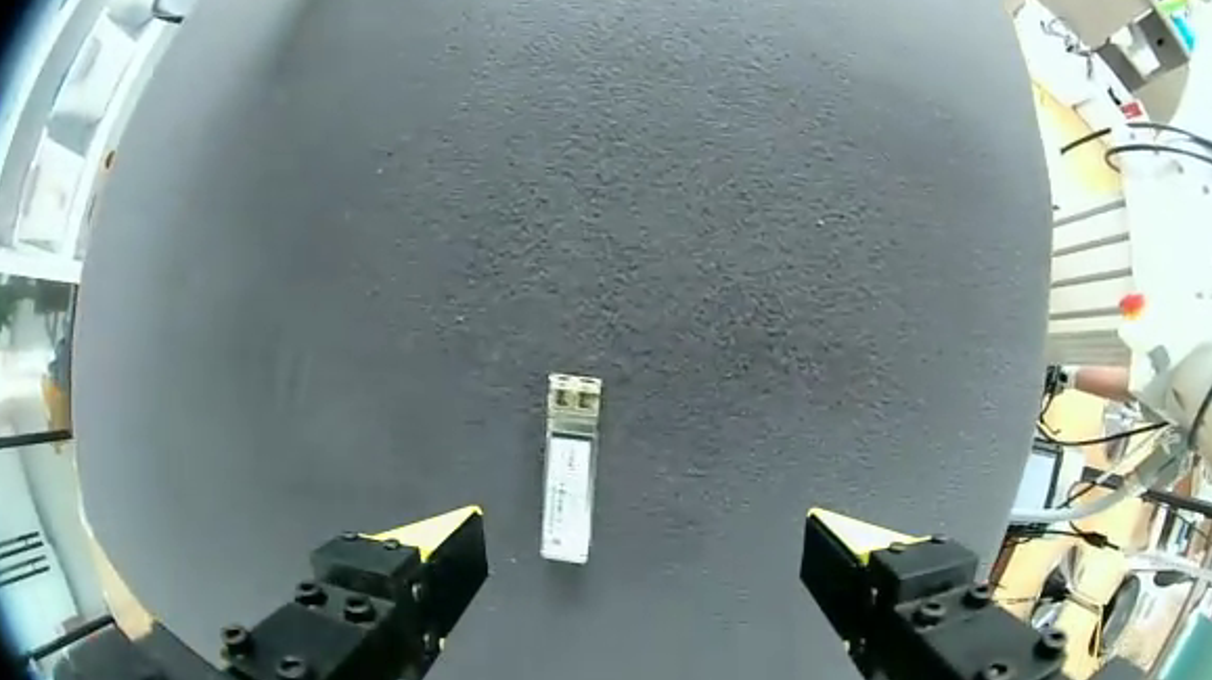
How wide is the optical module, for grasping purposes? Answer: roughly 0.6 inches
